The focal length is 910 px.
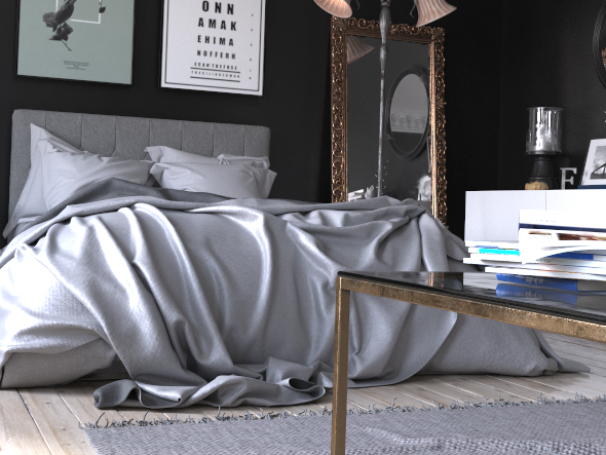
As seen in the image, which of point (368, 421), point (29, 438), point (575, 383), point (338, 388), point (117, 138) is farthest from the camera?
point (117, 138)

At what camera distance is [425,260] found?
4.01 m

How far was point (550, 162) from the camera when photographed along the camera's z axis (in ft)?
21.8

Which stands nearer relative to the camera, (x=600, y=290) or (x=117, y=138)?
(x=600, y=290)

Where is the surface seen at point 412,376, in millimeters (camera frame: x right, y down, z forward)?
(469, 638, 3944)

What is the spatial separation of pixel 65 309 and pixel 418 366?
1462 millimetres

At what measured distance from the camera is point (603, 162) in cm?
629

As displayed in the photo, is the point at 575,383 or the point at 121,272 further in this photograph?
the point at 575,383

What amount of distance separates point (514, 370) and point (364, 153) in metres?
3.17

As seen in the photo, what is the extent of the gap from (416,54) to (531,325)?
19.7 ft

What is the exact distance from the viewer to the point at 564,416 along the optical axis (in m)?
3.22

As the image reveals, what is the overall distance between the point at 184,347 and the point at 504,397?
4.08 ft

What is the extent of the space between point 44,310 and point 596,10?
4.73m

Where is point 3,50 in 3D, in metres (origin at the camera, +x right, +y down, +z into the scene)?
(-1.98, -1.17, 5.95)

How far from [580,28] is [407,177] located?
167cm

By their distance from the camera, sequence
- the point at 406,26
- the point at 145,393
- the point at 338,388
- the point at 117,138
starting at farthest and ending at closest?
the point at 406,26, the point at 117,138, the point at 145,393, the point at 338,388

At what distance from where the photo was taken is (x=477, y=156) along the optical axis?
743 cm

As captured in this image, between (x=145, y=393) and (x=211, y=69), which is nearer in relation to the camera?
(x=145, y=393)

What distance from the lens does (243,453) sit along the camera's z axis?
8.45 ft

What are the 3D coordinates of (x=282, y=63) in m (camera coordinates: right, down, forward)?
(-0.15, -1.22, 6.74)

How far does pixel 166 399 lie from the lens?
3161 mm

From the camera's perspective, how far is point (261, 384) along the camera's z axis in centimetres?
322

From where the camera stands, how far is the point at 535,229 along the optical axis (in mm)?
1622
